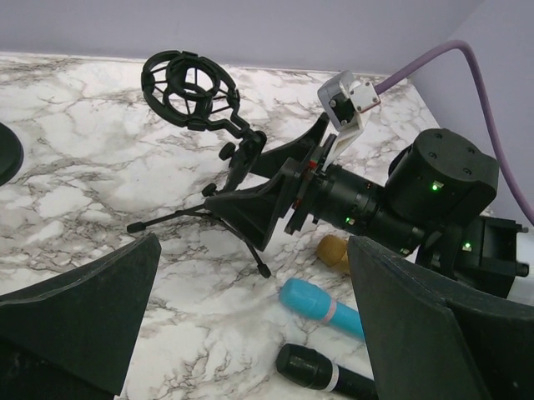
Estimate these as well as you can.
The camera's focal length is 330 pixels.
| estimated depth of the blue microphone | 42.8 centimeters |
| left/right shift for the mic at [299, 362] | 4.2 centimeters right |
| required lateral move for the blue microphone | right |
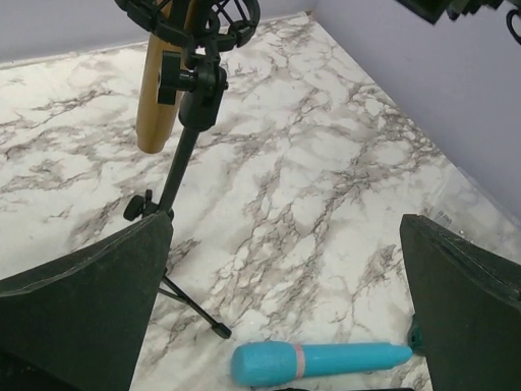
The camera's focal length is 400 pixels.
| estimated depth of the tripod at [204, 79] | 20.6 centimeters |
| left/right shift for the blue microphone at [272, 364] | 2.7 centimeters left |
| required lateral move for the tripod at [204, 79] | left |
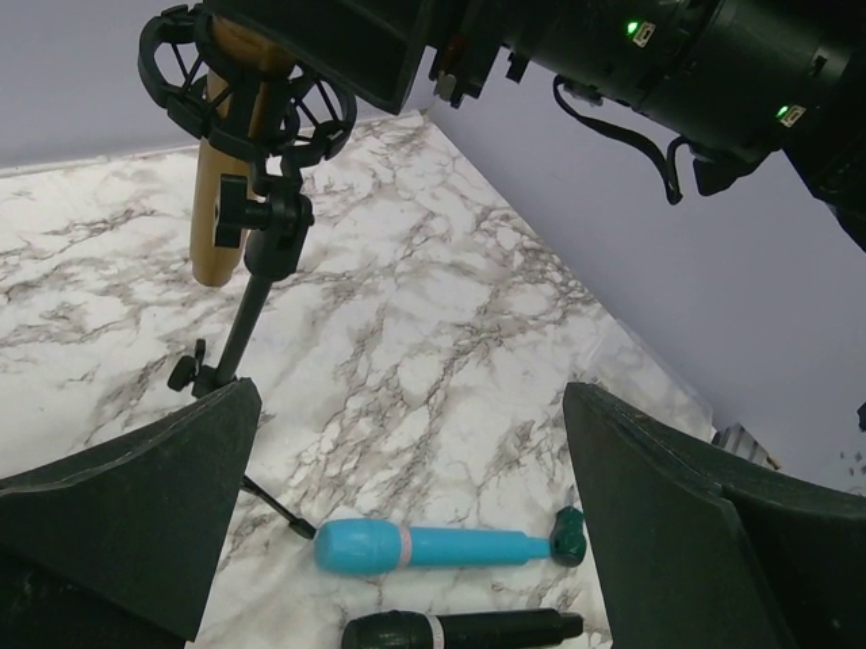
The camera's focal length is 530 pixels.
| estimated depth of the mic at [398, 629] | 39.3 centimeters |
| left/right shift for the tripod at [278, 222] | 5.8 centimeters left |
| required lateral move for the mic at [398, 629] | left |
